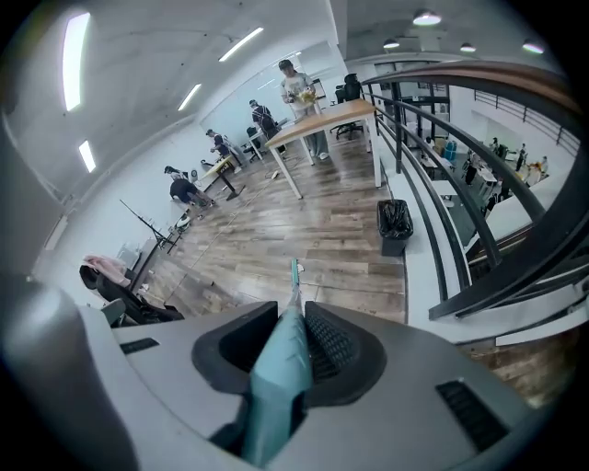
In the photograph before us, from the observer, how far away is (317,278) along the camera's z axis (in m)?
1.007

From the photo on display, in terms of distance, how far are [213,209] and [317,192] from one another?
269.6cm

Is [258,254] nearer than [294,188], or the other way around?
[258,254]

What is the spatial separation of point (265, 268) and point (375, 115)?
8.951 ft

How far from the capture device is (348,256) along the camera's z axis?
100.7 centimetres

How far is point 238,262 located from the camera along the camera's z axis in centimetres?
149.3

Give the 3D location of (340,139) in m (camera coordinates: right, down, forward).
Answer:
(1.008, -2.001, 2.510)

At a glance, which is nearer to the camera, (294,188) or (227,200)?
(294,188)

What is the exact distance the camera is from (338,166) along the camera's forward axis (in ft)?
6.110

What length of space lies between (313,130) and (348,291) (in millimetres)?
1278

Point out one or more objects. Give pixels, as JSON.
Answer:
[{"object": "teal broom handle", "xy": [282, 387]}]

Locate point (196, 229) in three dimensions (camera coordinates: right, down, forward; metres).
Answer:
(-2.244, -0.111, 2.857)

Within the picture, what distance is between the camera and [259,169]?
3.377m

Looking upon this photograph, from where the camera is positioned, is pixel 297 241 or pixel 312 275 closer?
pixel 312 275

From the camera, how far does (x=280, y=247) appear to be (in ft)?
4.452

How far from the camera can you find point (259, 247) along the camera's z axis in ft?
4.877

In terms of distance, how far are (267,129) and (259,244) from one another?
305.2cm

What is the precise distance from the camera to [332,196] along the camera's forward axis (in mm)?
1496
